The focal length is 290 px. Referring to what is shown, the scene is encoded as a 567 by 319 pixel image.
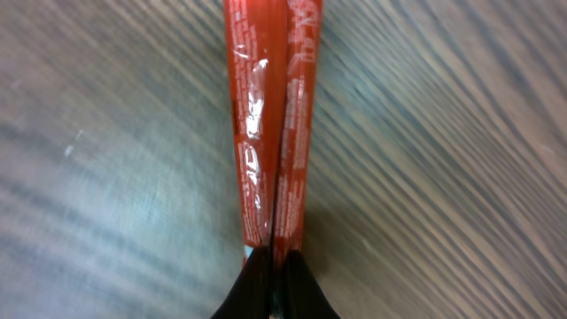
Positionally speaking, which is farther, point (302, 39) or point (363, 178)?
point (363, 178)

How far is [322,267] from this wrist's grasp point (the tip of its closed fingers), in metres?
0.023

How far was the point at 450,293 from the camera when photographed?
0.374 feet

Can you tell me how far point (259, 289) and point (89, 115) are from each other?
79 mm

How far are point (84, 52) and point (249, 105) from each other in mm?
58

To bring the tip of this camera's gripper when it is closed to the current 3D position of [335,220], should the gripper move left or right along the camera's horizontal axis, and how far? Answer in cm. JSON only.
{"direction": "right", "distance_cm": 2.0}

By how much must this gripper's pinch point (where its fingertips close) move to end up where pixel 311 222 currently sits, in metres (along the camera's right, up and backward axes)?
(0.011, 0.011, -0.011)

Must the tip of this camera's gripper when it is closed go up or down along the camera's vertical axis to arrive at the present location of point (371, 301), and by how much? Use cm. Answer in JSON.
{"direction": "down", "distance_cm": 2.3}

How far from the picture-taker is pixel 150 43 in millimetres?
90

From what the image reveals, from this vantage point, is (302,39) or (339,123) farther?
(339,123)

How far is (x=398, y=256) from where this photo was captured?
110 millimetres

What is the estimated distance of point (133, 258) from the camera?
0.354ft

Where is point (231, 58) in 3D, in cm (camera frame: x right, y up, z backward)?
(-1.3, 2.7, -7.9)

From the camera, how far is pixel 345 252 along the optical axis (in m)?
0.109

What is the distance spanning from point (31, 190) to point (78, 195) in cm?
1.6

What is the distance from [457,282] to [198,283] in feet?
0.336

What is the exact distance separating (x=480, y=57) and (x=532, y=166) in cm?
4.5

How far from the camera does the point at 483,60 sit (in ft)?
0.307

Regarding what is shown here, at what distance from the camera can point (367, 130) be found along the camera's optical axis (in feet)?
0.322

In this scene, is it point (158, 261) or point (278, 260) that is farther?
point (158, 261)

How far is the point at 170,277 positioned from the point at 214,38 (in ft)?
0.292

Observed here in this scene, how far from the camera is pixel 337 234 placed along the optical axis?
10.7 centimetres

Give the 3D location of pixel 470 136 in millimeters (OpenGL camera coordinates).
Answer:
(66, 7, -99)

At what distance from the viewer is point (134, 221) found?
4.12 inches

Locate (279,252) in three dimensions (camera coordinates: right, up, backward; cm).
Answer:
(0.0, -2.8, -8.6)
